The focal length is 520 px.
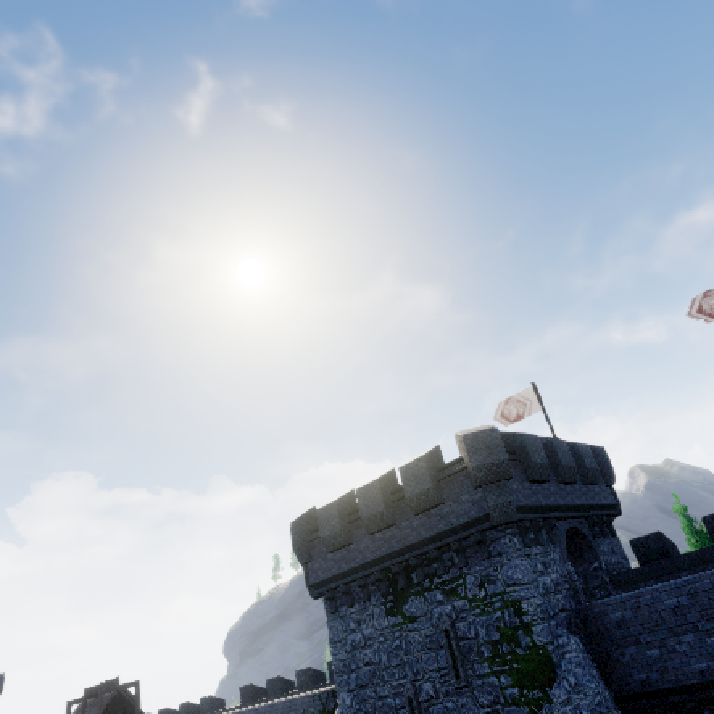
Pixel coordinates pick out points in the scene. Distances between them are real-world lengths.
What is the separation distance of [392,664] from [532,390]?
47.9ft

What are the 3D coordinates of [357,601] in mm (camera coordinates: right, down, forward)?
(184, 9872, 22217)

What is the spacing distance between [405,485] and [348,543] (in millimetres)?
4021

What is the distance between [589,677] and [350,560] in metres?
9.60

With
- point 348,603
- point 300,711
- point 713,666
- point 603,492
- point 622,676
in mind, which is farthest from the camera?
point 300,711

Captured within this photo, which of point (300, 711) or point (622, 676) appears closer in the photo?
point (622, 676)

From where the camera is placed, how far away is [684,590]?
637 inches

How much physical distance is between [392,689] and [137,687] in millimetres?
34411

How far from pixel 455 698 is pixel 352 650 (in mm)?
5026

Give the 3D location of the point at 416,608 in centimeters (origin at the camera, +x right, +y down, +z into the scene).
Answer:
(237, 922, 2004)

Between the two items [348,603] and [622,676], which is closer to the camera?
[622,676]

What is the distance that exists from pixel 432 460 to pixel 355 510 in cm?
461

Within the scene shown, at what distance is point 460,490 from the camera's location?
18982 millimetres

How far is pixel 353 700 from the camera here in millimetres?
21295

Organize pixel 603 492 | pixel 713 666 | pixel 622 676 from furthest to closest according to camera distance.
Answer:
pixel 603 492
pixel 622 676
pixel 713 666

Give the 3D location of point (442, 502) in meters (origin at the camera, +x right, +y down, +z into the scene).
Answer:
(3.25, 5.22, 19.25)

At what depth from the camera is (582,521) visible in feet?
72.9

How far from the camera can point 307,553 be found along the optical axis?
2403 centimetres

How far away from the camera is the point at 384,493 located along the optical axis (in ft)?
69.3

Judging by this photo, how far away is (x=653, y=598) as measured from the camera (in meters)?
16.8

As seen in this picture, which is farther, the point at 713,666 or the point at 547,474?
the point at 547,474

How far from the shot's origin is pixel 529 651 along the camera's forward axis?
16698 mm

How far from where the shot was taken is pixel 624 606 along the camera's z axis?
56.9ft
